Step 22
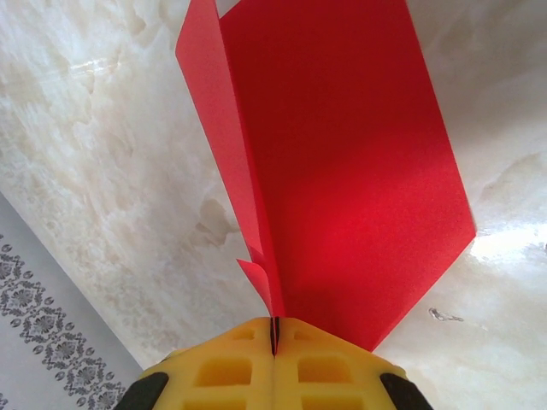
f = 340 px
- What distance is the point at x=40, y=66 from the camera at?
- Looking through the camera, the point at x=40, y=66 is about 23.9 centimetres away.
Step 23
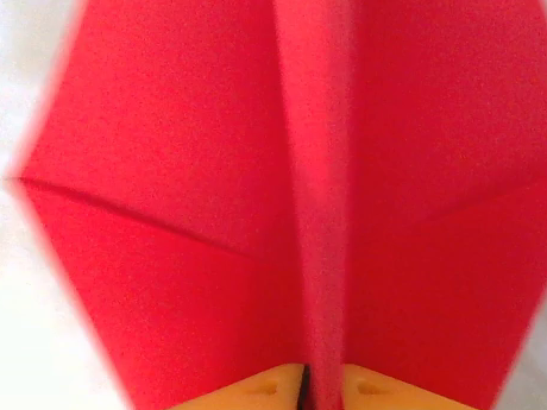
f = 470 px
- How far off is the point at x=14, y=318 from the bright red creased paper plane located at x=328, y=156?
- The bright red creased paper plane located at x=328, y=156 and the point at x=14, y=318 are 7.5 centimetres apart.
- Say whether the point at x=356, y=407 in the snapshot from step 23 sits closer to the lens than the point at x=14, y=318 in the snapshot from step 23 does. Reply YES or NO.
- YES
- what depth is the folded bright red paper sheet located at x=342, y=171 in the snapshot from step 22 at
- The distance from the camera to the folded bright red paper sheet located at x=342, y=171 in the snapshot from step 22 is 11.9 centimetres.
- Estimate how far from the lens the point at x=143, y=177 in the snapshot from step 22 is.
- The scene depth at the point at x=143, y=177 in the snapshot from step 22 is 22.9 centimetres.
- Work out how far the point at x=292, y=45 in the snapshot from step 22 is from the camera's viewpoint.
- The camera is separated from the point at x=292, y=45 in the snapshot from step 22 by 11.1 centimetres.
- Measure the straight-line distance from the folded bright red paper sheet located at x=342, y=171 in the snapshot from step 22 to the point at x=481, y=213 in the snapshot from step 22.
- The estimated distance from the point at x=481, y=213 in the snapshot from step 22 to the folded bright red paper sheet located at x=342, y=171 in the snapshot from step 22 is 4.6 centimetres.
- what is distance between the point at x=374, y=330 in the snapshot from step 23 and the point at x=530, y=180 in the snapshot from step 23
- Between the point at x=374, y=330 in the snapshot from step 23 and the point at x=530, y=180 in the snapshot from step 23, the distance is 4.0 centimetres.
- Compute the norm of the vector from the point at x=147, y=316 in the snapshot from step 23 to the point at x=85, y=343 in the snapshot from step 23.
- The straight-line distance between the point at x=147, y=316 in the snapshot from step 23 and the point at x=85, y=343 in the snapshot from step 23 is 1.9 centimetres.
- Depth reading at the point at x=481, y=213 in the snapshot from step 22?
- In camera coordinates, the point at x=481, y=213 in the snapshot from step 22 has a depth of 10.5 centimetres.
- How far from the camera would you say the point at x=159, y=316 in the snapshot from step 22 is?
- The range from the camera to the point at x=159, y=316 in the snapshot from step 22 is 37.4 centimetres.
